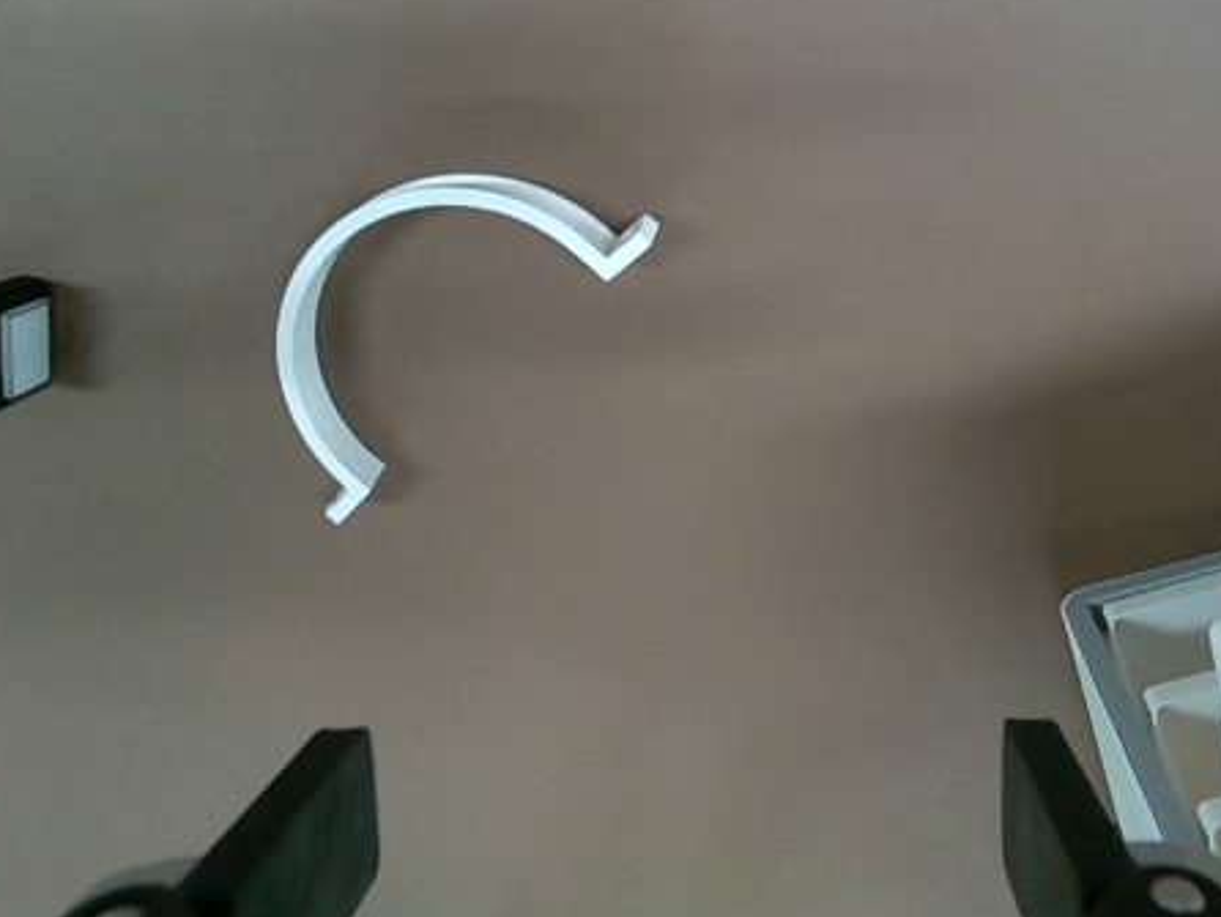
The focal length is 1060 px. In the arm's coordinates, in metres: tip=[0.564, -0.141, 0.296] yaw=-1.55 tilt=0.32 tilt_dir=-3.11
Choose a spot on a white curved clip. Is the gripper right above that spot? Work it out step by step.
White curved clip: at (603, 250)
Spot straight below the gripper: (729, 204)
Offset right in the image: about -0.051 m
Offset up in the image: about -0.014 m
Image right, in the arm's axes = (cos(yaw), sin(yaw)) = (cos(-1.55), sin(-1.55)) = (0.021, -1.000)
Image up, in the arm's axes = (-sin(yaw), cos(yaw)) = (1.000, 0.021)
Move = offset right * image right + offset up * image up = -0.051 * (0.021, -1.000) + (-0.014) * (1.000, 0.021) = (-0.015, 0.051) m
New position = tip + move = (0.564, -0.141) + (-0.015, 0.051) = (0.549, -0.090) m
Length of the move = sqrt((-0.015)^2 + 0.051^2) = 0.053 m
Lined up (within 0.02 m)? 0.053 >= 0.02, so no
